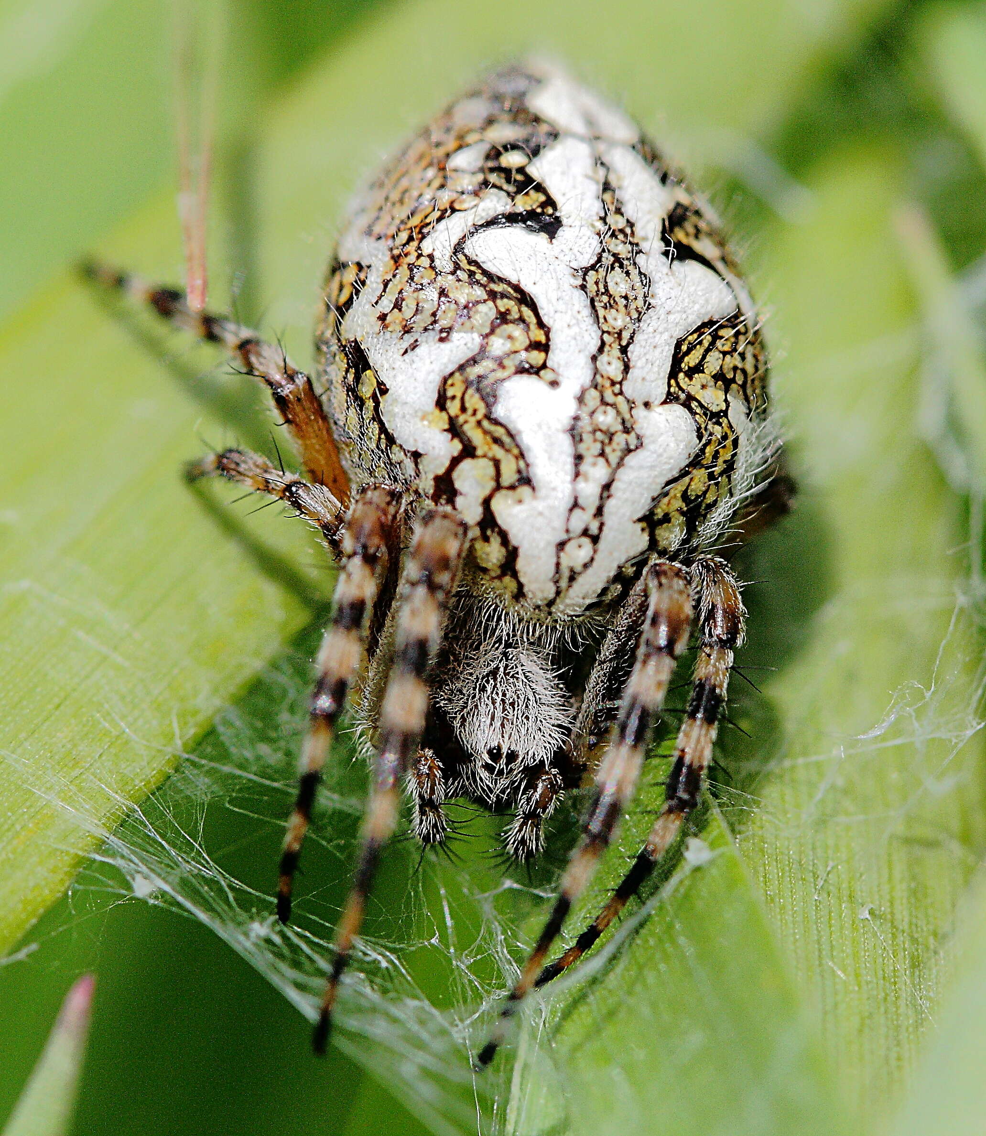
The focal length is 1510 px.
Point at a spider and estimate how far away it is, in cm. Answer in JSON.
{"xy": [517, 483], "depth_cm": 2.4}
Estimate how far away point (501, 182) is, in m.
0.027
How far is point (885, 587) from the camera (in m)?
0.031
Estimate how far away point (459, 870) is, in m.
0.026
